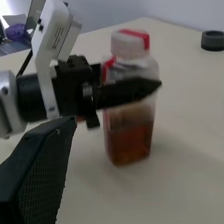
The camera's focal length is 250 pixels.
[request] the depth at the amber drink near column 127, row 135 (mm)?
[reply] That's 270 millimeters.
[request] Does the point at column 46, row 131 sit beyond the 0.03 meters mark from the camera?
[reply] yes
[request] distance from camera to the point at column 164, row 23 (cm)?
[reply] Roughly 76.4 centimeters from the viewpoint.
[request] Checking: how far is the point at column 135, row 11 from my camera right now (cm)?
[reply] Roughly 82.4 centimeters from the viewpoint.
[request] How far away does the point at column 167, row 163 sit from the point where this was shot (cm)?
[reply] About 29.6 centimeters.
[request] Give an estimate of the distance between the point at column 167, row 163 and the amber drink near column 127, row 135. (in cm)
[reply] 6.6 centimeters
